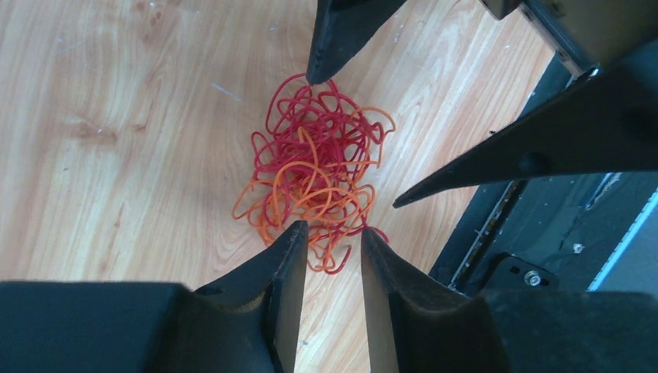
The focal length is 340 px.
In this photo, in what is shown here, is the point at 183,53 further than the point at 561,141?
Yes

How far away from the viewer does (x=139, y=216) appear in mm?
250

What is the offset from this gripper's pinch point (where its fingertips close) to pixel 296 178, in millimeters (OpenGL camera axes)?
(-27, 27, -95)

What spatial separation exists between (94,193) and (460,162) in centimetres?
25.4

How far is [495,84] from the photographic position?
257mm

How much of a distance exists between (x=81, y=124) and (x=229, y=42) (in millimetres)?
117

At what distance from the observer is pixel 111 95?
0.23 m

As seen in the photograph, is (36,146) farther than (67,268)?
No

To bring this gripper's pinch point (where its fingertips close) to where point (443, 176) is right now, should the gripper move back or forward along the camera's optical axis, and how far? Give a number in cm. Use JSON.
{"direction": "back", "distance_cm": 3.0}

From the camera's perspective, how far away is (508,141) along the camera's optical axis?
91 millimetres

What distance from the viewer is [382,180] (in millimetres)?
267

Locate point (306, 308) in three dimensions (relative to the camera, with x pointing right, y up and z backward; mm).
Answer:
(-24, -103, -291)

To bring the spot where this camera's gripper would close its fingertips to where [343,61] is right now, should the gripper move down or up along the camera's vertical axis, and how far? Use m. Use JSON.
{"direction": "up", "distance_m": 0.082}

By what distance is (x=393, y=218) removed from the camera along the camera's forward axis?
277 millimetres

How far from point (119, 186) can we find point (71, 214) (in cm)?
4.2

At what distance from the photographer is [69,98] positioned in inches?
8.77

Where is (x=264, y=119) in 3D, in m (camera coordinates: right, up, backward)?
(-0.051, 0.051, -0.243)

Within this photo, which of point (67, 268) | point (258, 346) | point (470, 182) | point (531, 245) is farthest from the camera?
point (531, 245)

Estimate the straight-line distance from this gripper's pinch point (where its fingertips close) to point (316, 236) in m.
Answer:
0.12

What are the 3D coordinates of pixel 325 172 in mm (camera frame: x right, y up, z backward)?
(-7, 12, -243)

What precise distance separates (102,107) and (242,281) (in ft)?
0.70

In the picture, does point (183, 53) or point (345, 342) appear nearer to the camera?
point (183, 53)

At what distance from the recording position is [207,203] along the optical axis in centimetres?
25.4

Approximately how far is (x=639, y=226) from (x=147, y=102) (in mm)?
430

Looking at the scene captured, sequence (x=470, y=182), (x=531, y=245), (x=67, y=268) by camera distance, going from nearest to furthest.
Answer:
(x=470, y=182)
(x=67, y=268)
(x=531, y=245)

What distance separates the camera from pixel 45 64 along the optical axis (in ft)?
0.71

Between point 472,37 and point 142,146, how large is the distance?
25.2 centimetres
